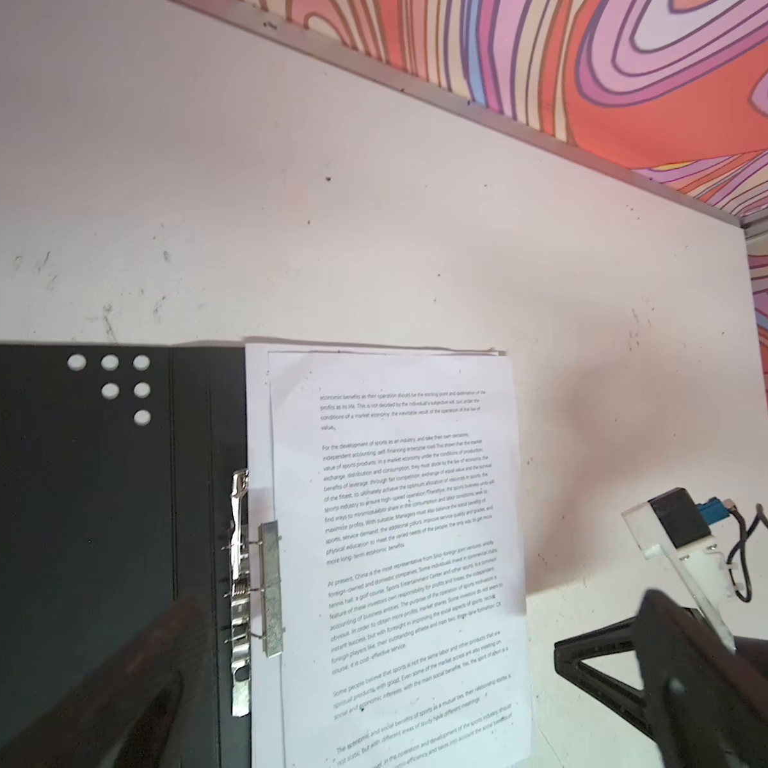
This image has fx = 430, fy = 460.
How far forward is the metal spine clip near (271,580), measured from the fingertips along where the gripper points? Roughly is fine. Don't use digits. Four inches
Figure out whether the metal spine clip near (271,580) lies left or right of the hand. Left
